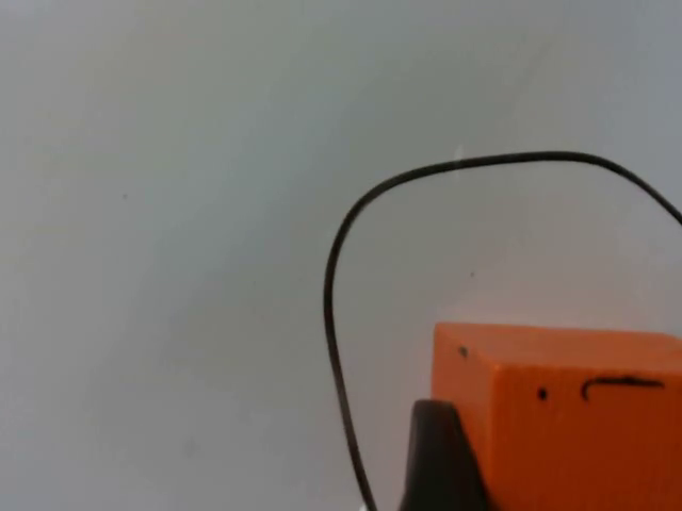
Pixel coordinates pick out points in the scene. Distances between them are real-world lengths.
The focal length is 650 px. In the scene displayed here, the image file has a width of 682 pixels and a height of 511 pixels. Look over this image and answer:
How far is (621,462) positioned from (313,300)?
6.9 cm

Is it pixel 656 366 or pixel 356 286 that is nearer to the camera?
pixel 656 366

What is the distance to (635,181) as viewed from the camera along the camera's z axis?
0.137 meters

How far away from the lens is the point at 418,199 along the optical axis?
0.139 metres

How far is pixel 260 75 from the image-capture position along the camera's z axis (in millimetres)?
139

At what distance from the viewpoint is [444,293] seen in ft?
0.456

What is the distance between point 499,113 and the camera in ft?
0.453

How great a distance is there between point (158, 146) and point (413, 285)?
0.205ft

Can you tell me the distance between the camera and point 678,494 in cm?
9.0

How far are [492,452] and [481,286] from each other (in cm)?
5.5

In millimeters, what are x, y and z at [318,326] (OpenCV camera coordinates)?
(-5, 11, 140)

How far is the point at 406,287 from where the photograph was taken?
139 mm

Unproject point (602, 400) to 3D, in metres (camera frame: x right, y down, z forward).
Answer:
(0.037, 0.018, 0.091)

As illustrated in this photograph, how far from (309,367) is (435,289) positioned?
32 millimetres

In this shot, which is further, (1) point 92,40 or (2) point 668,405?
(1) point 92,40

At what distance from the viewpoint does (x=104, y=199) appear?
0.140 metres

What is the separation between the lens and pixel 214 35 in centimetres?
13.9

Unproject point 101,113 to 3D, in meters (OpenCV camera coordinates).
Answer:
(-0.051, -0.034, 0.140)

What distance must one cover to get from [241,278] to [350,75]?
49mm

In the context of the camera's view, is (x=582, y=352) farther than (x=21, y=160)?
No

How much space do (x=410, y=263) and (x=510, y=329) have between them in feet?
0.081
